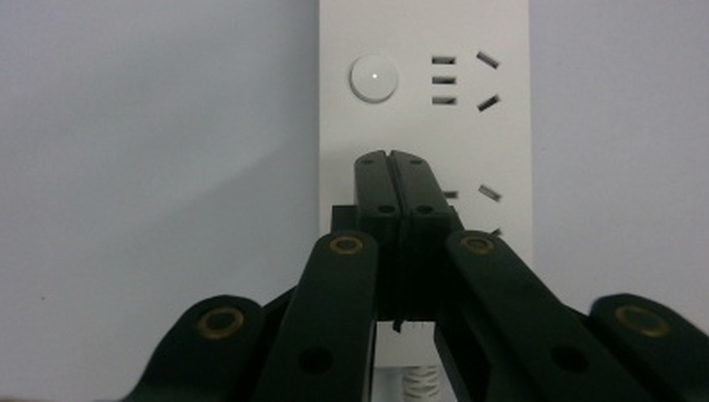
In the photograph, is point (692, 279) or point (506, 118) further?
point (692, 279)

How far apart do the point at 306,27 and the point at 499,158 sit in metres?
0.09

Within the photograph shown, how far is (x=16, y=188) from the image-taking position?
0.14m

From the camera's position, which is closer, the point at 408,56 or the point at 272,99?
the point at 408,56

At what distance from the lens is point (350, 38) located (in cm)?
12.1

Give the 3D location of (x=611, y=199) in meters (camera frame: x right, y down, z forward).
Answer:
(0.106, -0.001, 0.157)

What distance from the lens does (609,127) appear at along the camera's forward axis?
158 millimetres

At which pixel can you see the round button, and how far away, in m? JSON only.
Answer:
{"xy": [372, 77], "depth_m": 0.120}

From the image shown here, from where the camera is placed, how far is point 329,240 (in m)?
0.08

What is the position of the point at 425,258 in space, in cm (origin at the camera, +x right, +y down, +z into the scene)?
(1.5, 1.2, 8.0)

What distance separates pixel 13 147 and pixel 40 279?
0.05m

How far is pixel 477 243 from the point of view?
0.251ft

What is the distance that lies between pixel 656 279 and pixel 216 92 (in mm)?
192

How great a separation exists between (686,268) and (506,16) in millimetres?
130

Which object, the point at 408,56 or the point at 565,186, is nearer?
the point at 408,56

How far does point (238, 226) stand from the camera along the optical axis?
0.15 metres

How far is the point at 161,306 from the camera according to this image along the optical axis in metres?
0.14

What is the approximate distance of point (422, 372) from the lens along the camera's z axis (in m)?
0.13
